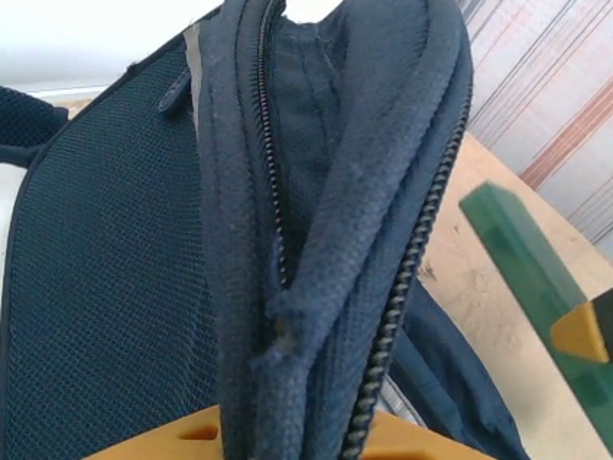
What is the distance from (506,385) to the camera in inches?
18.22

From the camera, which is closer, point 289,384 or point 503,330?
point 289,384

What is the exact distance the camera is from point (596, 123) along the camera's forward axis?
29.35 inches

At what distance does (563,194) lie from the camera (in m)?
0.795

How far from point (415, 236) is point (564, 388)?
1.604 ft

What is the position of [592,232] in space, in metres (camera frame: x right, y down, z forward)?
(0.382, 0.003, 0.785)

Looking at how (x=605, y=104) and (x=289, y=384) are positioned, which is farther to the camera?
(x=605, y=104)

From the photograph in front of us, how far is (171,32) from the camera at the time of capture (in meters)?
0.588

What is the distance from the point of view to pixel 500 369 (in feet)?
1.547

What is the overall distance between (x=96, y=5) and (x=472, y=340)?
0.443 metres

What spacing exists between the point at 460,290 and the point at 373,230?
0.477m

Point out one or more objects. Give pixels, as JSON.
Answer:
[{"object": "backpack", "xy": [346, 162]}]

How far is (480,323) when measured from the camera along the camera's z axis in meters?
0.503

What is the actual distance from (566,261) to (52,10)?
588 mm

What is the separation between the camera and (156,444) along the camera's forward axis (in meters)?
0.074

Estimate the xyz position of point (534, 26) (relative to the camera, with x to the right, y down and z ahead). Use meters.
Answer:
(0.299, -0.267, 0.758)

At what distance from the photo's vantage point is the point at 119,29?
0.537m

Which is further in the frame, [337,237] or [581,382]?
[581,382]
